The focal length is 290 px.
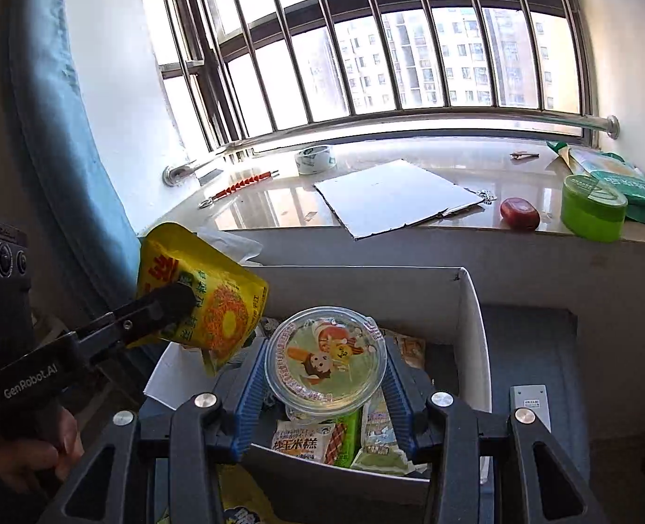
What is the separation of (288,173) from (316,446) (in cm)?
62.6

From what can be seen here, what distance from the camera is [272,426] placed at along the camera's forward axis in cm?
28.2

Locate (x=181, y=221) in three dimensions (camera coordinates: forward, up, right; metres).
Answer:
(0.619, 0.097, -0.332)

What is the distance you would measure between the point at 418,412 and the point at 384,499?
0.670 ft

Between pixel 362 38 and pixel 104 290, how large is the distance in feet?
2.928

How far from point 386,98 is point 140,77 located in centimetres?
69.8

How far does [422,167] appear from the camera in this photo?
0.531m

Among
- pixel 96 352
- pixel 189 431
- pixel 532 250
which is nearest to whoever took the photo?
pixel 189 431

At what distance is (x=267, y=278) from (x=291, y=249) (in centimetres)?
10.3

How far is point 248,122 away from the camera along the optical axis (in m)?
0.853

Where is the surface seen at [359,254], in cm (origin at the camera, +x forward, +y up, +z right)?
(39.9, 1.1, 5.2)

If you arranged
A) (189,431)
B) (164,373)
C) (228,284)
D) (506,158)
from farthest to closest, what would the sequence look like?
(506,158) → (164,373) → (228,284) → (189,431)

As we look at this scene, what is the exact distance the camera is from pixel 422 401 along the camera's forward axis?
76 mm

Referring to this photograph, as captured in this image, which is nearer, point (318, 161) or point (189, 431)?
point (189, 431)

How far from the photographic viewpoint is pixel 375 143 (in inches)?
30.95

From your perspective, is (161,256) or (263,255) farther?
(263,255)

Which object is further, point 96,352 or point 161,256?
point 161,256

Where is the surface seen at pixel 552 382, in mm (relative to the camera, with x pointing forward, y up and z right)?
(231, -136, 266)

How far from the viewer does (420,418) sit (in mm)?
70

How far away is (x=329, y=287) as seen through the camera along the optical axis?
0.325 meters

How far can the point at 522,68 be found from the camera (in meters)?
0.450

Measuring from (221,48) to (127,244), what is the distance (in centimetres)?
71.3

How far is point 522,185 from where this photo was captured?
0.387 metres
